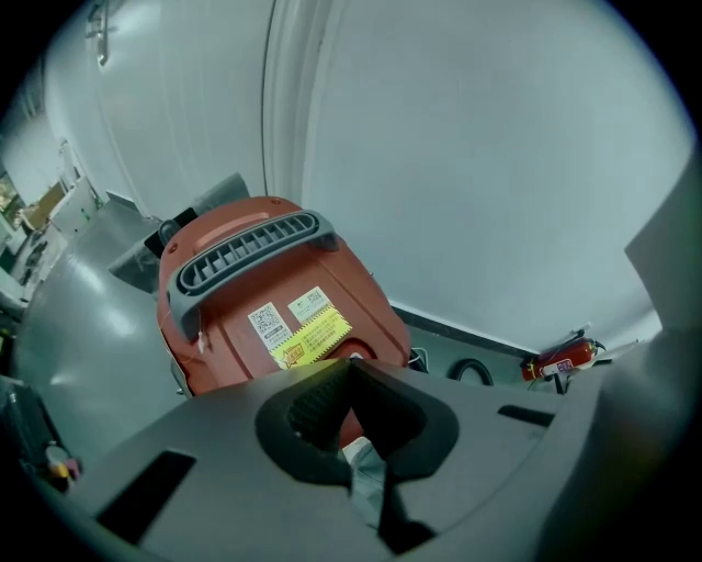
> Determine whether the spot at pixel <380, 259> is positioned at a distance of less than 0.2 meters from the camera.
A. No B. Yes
A
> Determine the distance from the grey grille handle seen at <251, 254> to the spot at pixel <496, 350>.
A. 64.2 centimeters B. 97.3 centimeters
B
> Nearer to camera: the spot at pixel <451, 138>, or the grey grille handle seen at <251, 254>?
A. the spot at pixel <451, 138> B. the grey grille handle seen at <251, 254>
B
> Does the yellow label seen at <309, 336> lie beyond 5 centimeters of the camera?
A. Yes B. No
A
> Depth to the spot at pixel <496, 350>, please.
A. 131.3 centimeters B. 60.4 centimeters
B
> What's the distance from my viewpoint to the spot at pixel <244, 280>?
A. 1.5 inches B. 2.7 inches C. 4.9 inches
C
